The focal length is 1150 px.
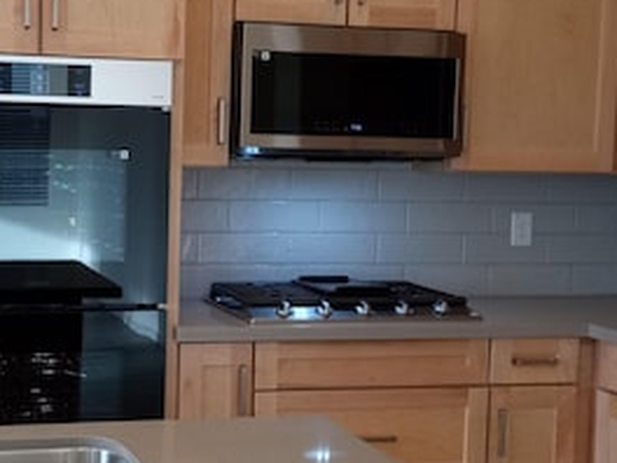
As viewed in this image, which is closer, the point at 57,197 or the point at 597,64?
the point at 57,197

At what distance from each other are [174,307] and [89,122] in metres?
0.56

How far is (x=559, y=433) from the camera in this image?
3658 mm

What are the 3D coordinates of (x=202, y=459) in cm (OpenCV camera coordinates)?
(-17, 35, 178)

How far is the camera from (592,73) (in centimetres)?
382

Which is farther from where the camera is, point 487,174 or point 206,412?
point 487,174

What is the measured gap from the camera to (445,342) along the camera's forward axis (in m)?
3.50

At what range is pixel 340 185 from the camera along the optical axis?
393cm

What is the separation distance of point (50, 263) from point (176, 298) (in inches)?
14.7

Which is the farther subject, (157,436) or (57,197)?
(57,197)

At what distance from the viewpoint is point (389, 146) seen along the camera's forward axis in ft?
11.7

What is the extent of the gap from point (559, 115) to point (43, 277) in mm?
1760

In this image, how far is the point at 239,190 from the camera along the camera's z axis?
3.81 m

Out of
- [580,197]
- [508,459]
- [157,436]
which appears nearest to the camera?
[157,436]

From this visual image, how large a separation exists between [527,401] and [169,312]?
1170 mm

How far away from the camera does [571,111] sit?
3801 millimetres

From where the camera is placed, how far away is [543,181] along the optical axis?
4192mm

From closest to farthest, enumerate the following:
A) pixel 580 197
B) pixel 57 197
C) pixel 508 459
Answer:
pixel 57 197, pixel 508 459, pixel 580 197

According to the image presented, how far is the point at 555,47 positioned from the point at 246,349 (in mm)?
1417

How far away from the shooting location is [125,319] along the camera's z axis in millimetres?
3119

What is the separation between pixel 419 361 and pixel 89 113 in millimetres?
1226

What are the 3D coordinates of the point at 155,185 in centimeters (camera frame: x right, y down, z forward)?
(-42, -12, 312)

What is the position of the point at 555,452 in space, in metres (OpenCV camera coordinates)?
(0.75, 0.68, 3.66)
